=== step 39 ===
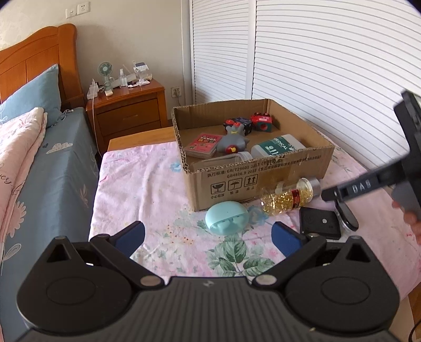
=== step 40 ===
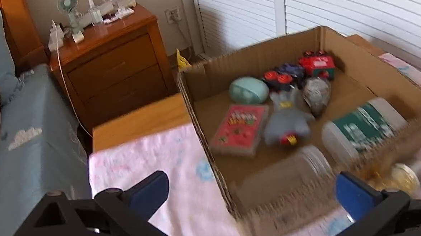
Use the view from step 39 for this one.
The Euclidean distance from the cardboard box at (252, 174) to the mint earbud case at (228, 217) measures 6.0 centimeters.
